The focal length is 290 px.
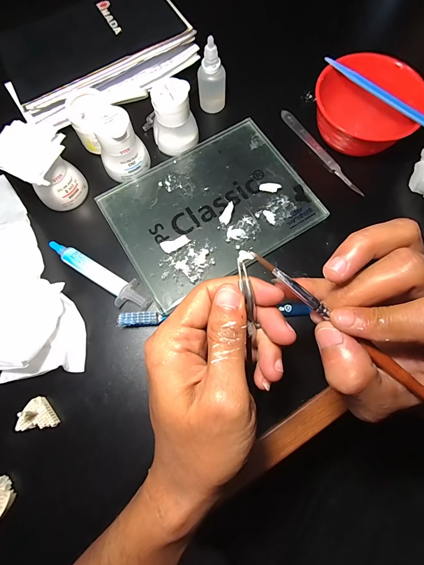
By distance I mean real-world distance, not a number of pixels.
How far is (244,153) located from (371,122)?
140 millimetres

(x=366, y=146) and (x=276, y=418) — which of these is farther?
(x=366, y=146)

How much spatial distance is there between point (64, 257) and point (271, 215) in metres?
0.21

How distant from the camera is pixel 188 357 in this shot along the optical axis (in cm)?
16.0

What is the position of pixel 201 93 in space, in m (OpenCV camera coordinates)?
(-0.012, -0.221, 0.341)

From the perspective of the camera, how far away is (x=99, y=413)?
10.54 inches

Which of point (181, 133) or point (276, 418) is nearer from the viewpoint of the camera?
point (276, 418)

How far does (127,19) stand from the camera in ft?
1.15

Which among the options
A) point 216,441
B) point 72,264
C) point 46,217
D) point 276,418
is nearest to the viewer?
point 216,441

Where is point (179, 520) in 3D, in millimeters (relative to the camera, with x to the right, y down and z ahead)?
(-17, 124, 156)

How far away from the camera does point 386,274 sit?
14.3cm

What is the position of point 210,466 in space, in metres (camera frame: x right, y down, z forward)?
(-0.001, 0.091, 0.146)

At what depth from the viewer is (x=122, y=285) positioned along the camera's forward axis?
11.23 inches

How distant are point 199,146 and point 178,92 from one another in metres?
0.06

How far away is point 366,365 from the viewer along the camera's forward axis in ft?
0.47

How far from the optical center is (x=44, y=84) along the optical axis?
330mm

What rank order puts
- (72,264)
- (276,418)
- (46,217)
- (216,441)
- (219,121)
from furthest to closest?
(219,121)
(46,217)
(72,264)
(276,418)
(216,441)

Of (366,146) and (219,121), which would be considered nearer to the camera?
(366,146)

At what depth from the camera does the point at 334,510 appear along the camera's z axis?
1.358ft

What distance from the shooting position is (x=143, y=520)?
0.16 meters

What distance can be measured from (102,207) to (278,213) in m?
0.19

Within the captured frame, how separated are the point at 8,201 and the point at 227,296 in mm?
296

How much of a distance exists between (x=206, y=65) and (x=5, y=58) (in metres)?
0.24
